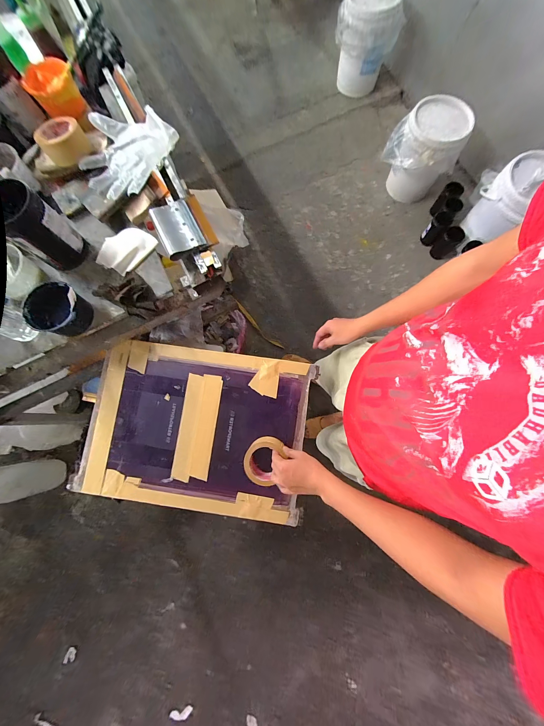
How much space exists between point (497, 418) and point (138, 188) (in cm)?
74.4

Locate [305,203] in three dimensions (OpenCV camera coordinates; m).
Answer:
(0.207, -0.972, 1.553)

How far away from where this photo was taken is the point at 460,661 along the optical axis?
108.3 cm

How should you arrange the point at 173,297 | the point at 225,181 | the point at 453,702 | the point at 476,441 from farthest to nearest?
1. the point at 225,181
2. the point at 453,702
3. the point at 173,297
4. the point at 476,441

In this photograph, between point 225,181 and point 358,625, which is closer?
point 358,625

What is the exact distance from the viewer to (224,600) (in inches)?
46.20

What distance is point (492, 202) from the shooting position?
1162 mm

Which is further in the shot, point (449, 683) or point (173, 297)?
point (449, 683)

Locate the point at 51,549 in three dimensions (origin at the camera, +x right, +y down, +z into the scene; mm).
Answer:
(-1031, 872, 1189)

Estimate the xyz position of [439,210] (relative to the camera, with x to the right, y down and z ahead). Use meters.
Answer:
(0.922, -0.842, 1.402)

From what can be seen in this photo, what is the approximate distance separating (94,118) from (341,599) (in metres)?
1.89

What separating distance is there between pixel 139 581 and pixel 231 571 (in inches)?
16.97

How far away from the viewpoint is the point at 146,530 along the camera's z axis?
1250mm

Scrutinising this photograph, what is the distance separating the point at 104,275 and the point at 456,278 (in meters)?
0.72

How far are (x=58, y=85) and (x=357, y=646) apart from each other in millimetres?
2097

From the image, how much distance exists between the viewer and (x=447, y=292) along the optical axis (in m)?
0.41

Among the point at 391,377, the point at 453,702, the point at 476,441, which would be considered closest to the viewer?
the point at 476,441

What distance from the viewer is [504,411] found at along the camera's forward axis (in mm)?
205

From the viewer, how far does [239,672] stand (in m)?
1.08

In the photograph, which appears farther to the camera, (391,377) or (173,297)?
(173,297)

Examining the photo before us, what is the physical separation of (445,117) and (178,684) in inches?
109.19

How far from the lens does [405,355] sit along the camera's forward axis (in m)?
0.32

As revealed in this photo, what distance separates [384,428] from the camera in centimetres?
33.1
